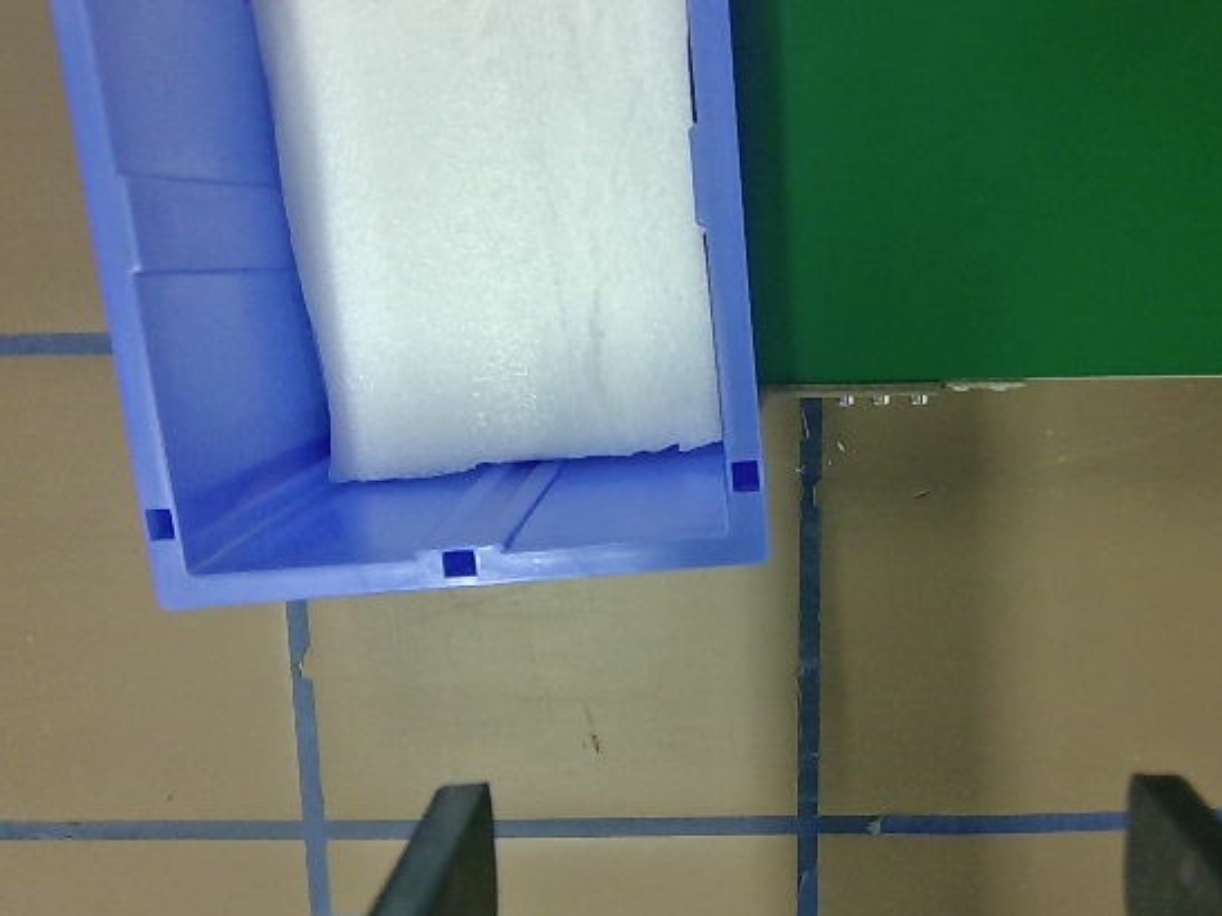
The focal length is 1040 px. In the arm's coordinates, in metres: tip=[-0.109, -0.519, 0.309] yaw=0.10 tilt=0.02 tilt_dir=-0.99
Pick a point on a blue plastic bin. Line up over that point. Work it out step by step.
Blue plastic bin: at (215, 360)
Spot straight below the gripper: (758, 540)
Gap right in the picture: about -0.186 m
Gap up in the picture: about 0.059 m
Picture right, in the arm's axes = (cos(yaw), sin(yaw)) = (cos(0.10), sin(0.10)) = (0.995, 0.100)
Picture up, in the arm's axes = (-sin(yaw), cos(yaw)) = (-0.100, 0.995)
Move = gap right * picture right + gap up * picture up = -0.186 * (0.995, 0.100) + 0.059 * (-0.100, 0.995) = (-0.191, 0.040) m
New position = tip + move = (-0.109, -0.519) + (-0.191, 0.040) = (-0.300, -0.479) m
Length of the move = sqrt((-0.191)^2 + 0.040^2) = 0.195 m
Already lined up (within 0.02 m)? 0.195 >= 0.02, so no
